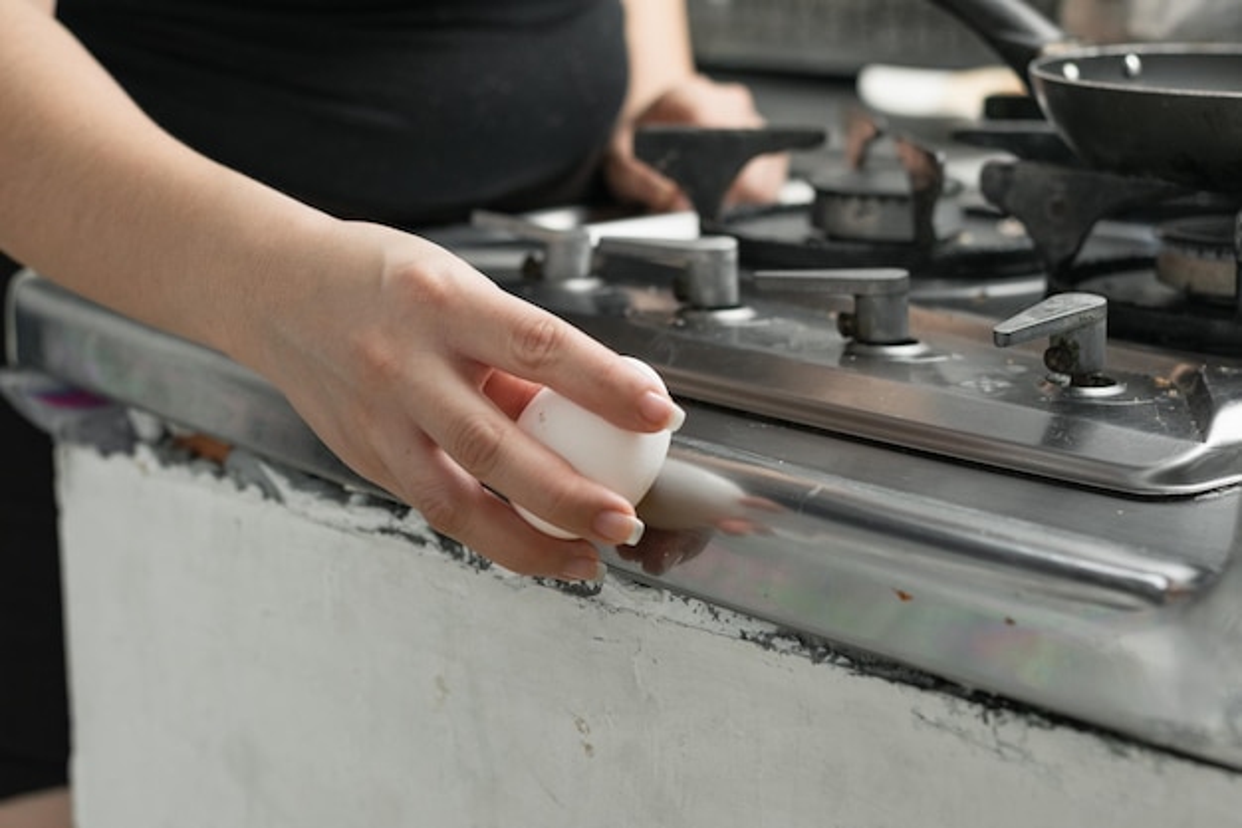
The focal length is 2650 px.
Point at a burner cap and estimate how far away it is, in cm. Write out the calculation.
Location: (881, 207)
Opposite edges: (814, 201), (963, 219)
Apparent size = sqrt((963 - 814)**2 + (219 - 201)**2) = 150 px
Physical size ~ 6.4 cm
Depth = focal length * physical size / apparent size = 2650 * 6.4 / 150 = 113.1 cm
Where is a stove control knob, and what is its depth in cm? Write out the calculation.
Location: (866, 292)
Opposite edges: (758, 271), (907, 316)
Apparent size = sqrt((907 - 758)**2 + (316 - 271)**2) = 156 px
Physical size ~ 5.5 cm
Depth = focal length * physical size / apparent size = 2650 * 5.5 / 156 = 93.4 cm
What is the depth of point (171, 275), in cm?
96.1
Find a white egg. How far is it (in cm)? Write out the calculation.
Location: (594, 447)
Opposite edges: (518, 419), (659, 471)
Apparent size = sqrt((659 - 518)**2 + (471 - 419)**2) = 150 px
Physical size ~ 4.7 cm
Depth = focal length * physical size / apparent size = 2650 * 4.7 / 150 = 83.0 cm
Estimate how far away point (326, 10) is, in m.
1.238
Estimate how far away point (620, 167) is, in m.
1.392
